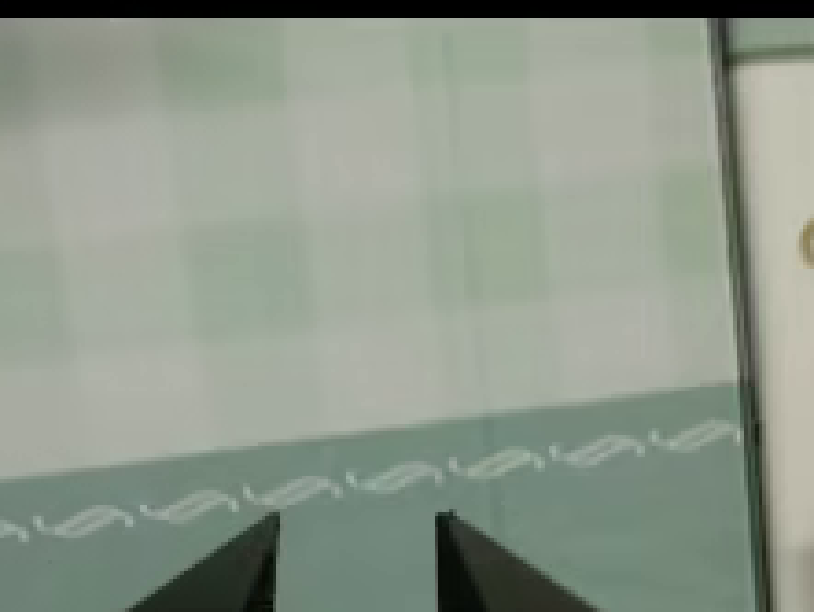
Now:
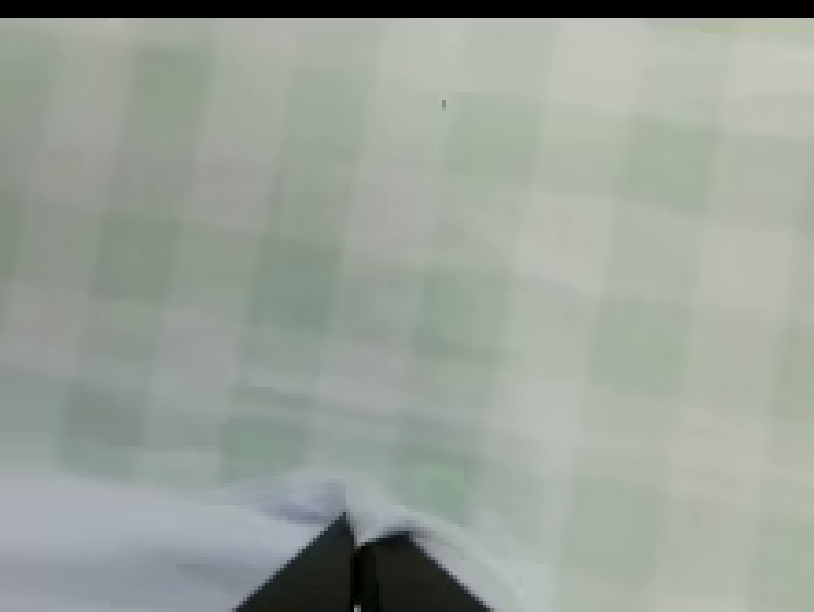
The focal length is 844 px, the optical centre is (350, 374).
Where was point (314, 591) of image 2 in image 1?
on the gripper
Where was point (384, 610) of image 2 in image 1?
on the gripper
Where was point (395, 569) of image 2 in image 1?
on the gripper
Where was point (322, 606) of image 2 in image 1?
on the gripper
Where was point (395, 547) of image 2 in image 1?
on the gripper
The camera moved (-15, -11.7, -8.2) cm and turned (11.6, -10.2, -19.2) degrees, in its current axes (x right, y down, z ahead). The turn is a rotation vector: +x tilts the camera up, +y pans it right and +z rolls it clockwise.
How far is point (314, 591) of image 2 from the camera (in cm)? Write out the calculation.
Same point in image 1: it moves with the camera, so can't triangulate
Depth ≈ 14.8 cm
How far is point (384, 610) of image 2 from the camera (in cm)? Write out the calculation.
Same point in image 1: it moves with the camera, so can't triangulate
Depth ≈ 15.4 cm
